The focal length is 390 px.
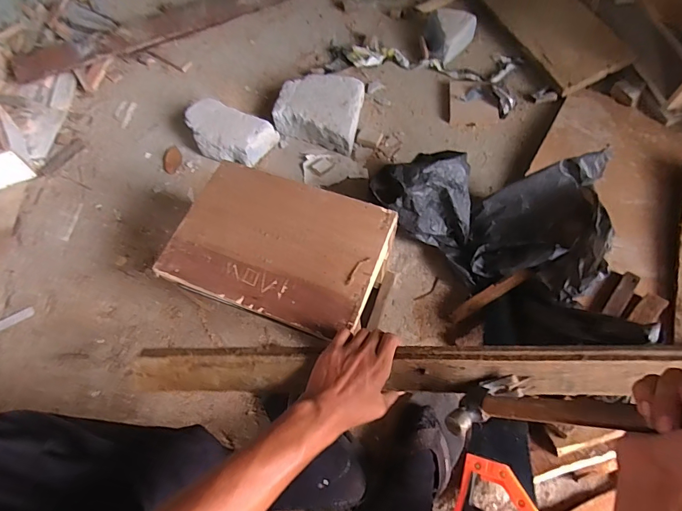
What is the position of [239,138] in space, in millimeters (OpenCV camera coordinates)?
(-232, -268, 900)

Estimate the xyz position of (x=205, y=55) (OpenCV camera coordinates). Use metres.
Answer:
(-0.386, -0.568, 1.120)

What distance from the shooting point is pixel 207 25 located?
1.142m

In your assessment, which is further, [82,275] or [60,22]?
[60,22]

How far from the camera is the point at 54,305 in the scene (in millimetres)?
820

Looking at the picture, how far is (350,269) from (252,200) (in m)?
0.201

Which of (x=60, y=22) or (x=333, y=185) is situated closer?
(x=333, y=185)

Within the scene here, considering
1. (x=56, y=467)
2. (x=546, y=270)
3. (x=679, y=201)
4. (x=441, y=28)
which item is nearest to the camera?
(x=56, y=467)

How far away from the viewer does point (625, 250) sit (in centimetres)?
79.0

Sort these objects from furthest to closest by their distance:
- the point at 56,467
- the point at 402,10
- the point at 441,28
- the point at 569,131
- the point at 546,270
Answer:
1. the point at 402,10
2. the point at 441,28
3. the point at 569,131
4. the point at 546,270
5. the point at 56,467

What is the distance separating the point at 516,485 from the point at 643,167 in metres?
0.715

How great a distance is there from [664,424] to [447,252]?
1.681 ft

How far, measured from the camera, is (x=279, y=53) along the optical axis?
1124 mm

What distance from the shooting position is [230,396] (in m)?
0.715

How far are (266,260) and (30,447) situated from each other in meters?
0.338

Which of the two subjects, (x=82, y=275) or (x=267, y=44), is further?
(x=267, y=44)

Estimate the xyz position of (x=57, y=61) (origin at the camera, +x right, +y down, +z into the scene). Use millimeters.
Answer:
(-797, -547, 1109)

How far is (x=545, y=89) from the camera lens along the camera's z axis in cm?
97.3

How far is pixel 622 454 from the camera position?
29.8 centimetres

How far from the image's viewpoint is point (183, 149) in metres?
0.973

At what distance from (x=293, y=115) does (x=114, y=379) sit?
0.673m

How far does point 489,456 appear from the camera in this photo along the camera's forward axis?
64.0 centimetres

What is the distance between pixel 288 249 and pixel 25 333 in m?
0.611
